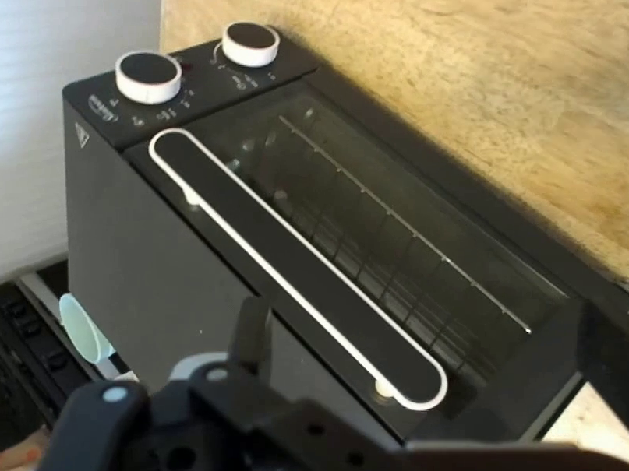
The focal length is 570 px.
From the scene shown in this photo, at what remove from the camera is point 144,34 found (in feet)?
5.550

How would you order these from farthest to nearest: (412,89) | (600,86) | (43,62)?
(43,62)
(412,89)
(600,86)

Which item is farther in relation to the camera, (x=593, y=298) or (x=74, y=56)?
(x=74, y=56)

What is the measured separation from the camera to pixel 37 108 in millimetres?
1587

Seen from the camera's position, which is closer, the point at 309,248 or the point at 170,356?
the point at 309,248

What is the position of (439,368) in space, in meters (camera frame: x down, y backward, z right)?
(0.059, -0.249, 0.055)

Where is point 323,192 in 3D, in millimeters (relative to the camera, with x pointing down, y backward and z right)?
(-37, -494, 8)

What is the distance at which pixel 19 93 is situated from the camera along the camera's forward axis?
5.006 ft

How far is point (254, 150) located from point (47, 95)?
1368 millimetres

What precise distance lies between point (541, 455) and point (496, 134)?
1.106 feet

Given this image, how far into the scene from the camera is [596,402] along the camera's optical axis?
0.421 meters

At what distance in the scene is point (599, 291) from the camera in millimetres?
351

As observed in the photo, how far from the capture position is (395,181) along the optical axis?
0.439m

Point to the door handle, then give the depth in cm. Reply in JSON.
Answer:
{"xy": [300, 266], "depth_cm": 28.1}

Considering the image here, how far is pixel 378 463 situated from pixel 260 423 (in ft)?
0.067

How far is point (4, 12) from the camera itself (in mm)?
1374

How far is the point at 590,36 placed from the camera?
33.9cm

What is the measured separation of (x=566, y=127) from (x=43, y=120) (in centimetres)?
158.4
